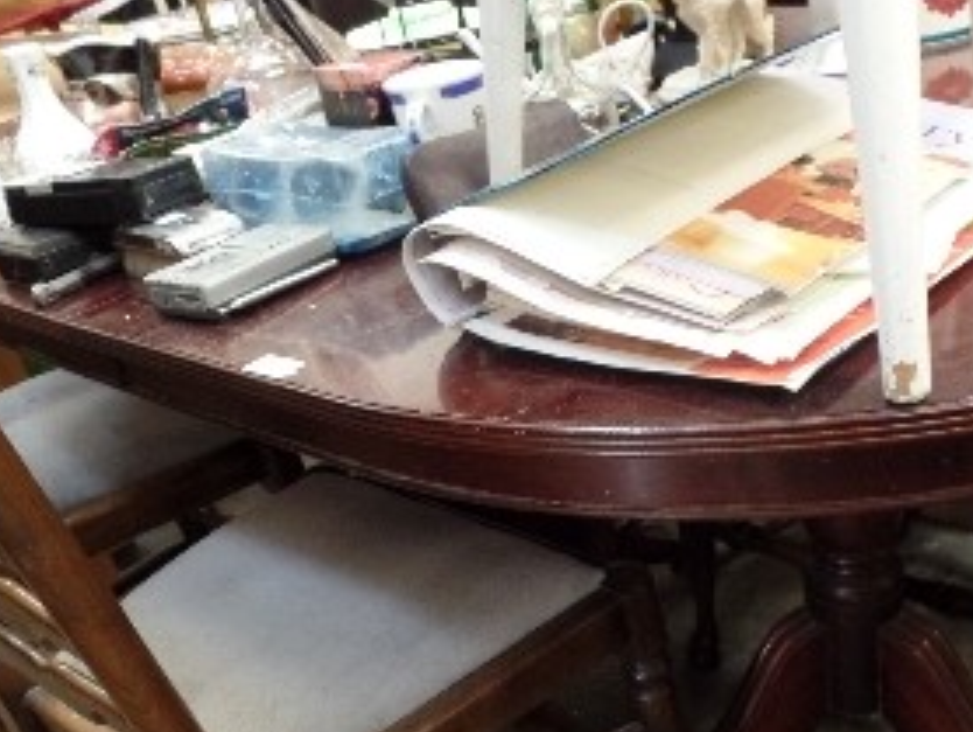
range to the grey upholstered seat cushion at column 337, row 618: 121 centimetres
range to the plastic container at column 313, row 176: 123 centimetres
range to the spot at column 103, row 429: 160 centimetres
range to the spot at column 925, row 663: 131 centimetres
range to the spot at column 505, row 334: 96 centimetres
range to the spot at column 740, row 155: 101 centimetres
